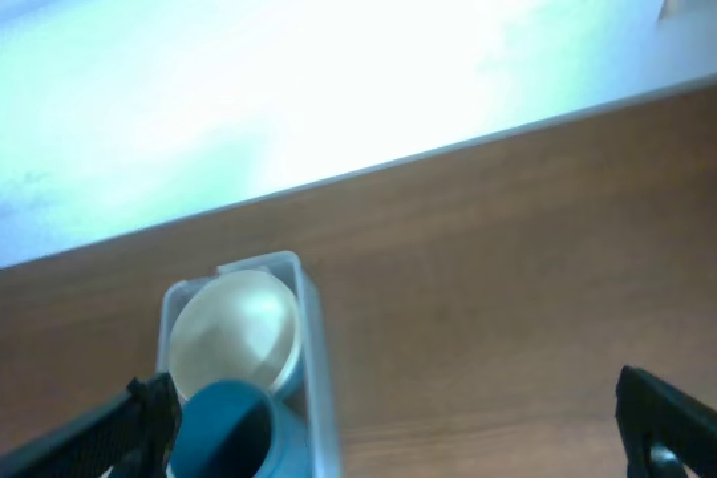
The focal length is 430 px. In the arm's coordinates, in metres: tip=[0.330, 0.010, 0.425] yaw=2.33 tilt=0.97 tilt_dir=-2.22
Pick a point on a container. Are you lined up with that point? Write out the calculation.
Container: pixel (311, 400)
Going straight down, the gripper lands at: (476, 467)
Gap right in the picture: about -0.158 m
Gap up in the picture: about 0.057 m
Picture right, in the arm's axes = (cos(yaw), sin(yaw)) = (cos(2.33), sin(2.33)) = (-0.688, 0.725)
Picture up, in the arm's axes = (-sin(yaw), cos(yaw)) = (-0.725, -0.688)
Move = gap right * picture right + gap up * picture up = -0.158 * (-0.688, 0.725) + 0.057 * (-0.725, -0.688) = (0.067, -0.154) m
New position = tip + move = (0.330, 0.010) + (0.067, -0.154) = (0.397, -0.144) m
Distance to move = sqrt(0.067^2 + (-0.154)^2) = 0.168 m
Lined up (within 0.02 m)? 0.168 >= 0.02, so no
